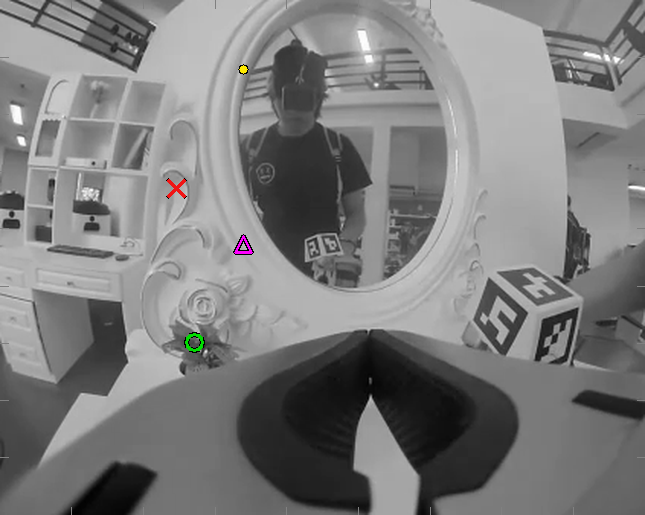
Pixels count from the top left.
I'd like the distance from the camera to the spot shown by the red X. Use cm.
26.0 cm
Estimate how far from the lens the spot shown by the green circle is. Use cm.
23.6 cm
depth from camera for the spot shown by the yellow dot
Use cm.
24.4 cm
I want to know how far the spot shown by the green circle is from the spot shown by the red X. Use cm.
17.9 cm
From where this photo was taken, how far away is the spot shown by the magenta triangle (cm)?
29.2 cm
